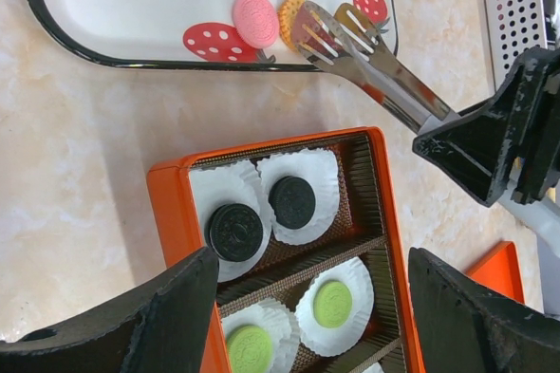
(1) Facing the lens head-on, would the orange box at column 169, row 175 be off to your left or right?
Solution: right
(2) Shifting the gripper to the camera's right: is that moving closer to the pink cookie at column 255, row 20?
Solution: no
